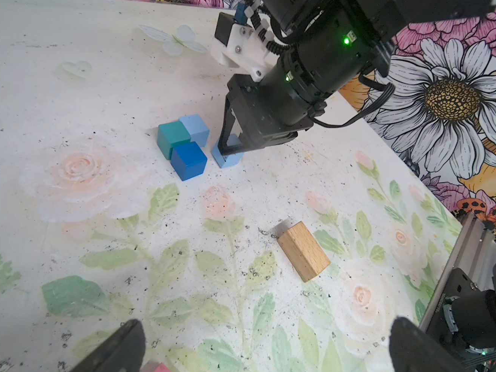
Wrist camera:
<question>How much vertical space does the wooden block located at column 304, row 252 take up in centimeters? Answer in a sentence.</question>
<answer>The wooden block located at column 304, row 252 stands 3 cm high.</answer>
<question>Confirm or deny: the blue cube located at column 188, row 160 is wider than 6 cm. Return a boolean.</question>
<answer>false</answer>
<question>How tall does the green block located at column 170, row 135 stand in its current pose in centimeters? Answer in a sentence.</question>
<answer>The green block located at column 170, row 135 stands 3 cm high.</answer>
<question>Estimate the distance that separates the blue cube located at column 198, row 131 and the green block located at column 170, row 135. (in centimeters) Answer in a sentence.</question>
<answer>The direct distance between the blue cube located at column 198, row 131 and the green block located at column 170, row 135 works out to 4 cm.</answer>
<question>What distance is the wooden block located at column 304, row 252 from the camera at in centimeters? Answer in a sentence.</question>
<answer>From the look of it, the wooden block located at column 304, row 252 is 30 cm from the camera.</answer>
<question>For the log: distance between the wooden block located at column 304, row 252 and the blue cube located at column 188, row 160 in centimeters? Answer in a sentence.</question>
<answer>Going straight from the wooden block located at column 304, row 252 to the blue cube located at column 188, row 160 covers 17 cm.</answer>
